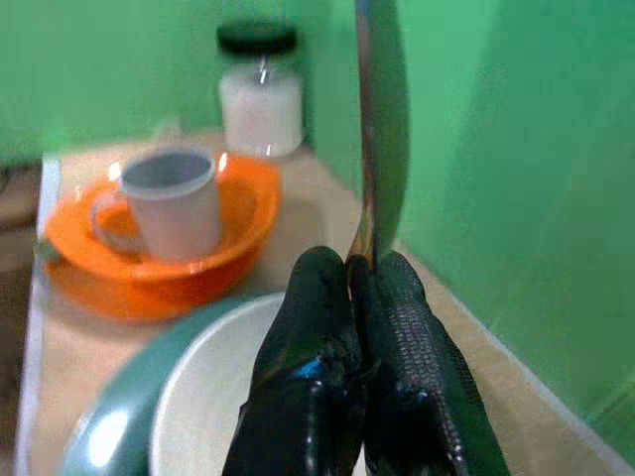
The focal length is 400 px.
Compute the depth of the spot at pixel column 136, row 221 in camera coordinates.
approx. 0.332 metres

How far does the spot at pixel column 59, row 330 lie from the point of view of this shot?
approx. 0.311 metres

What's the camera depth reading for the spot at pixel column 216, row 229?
approx. 0.351 metres

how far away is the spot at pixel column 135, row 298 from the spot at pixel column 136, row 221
approx. 0.064 metres

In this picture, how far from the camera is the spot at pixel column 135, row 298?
approx. 0.316 metres

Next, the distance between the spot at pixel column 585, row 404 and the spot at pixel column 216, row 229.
approx. 0.295 metres

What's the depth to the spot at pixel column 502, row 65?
approx. 0.236 metres

